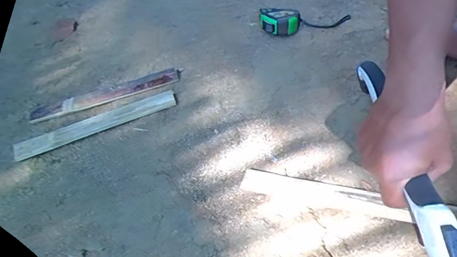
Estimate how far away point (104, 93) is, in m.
0.694
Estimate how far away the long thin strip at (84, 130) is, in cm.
64.4
